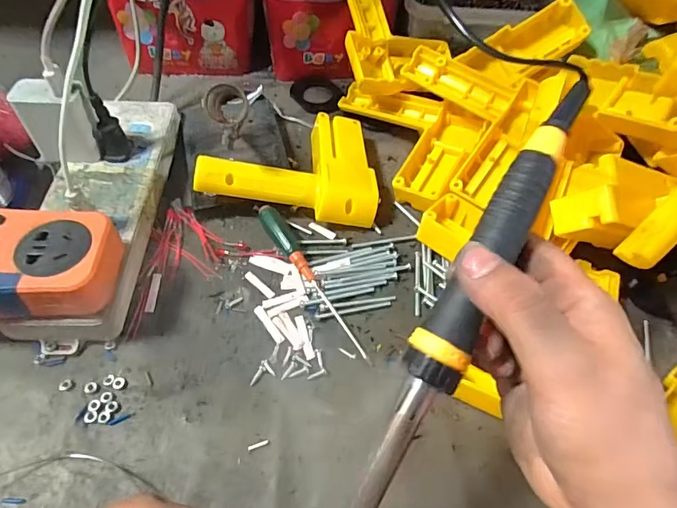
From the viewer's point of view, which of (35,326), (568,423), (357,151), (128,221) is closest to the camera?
(568,423)

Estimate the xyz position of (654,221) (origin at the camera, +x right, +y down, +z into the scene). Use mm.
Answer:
(204, -21, 288)

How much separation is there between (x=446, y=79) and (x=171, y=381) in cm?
33.5

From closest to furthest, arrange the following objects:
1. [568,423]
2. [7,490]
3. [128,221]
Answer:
1. [568,423]
2. [7,490]
3. [128,221]

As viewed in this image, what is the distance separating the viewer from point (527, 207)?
17.8cm

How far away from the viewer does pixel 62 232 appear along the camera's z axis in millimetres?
276

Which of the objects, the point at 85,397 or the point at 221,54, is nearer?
the point at 85,397

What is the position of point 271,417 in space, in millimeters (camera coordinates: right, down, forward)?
(-42, 103, 281)

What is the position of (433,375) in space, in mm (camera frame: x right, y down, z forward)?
(35, 45, 166)

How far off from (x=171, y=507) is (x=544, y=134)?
0.20 meters

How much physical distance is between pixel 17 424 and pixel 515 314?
0.29 m

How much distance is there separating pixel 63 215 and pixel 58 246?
2.5 cm

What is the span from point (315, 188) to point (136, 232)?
13.9cm

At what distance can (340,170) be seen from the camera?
371mm

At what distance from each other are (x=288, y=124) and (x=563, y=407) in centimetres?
37.9

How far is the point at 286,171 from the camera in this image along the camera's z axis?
14.25 inches

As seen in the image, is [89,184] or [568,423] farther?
[89,184]

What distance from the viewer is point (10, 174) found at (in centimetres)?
38.1

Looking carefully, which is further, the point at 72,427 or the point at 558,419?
the point at 72,427

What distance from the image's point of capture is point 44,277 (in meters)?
0.26

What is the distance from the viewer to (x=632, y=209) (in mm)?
325

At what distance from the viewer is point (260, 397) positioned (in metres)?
0.29

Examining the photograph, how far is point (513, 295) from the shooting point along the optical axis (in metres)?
0.15
